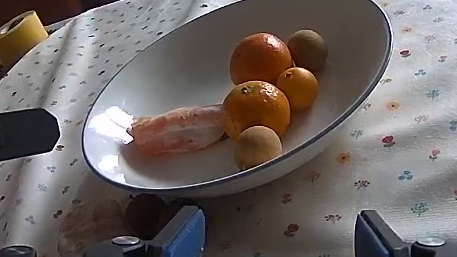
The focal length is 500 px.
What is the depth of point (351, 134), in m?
0.283
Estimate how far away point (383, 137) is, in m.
0.271
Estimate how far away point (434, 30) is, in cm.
34.0
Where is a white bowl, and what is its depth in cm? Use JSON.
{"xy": [182, 69], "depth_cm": 38.0}
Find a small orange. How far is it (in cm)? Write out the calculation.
Position in the image: (253, 102)
Opposite edges: (225, 111), (289, 106)
Apparent size = √((289 − 225)² + (111 − 106)²) = 64 px
Real size ≈ 3.7 cm
Depth = focal length × real size / apparent size = 500 × 3.7 / 64 = 28.9 cm
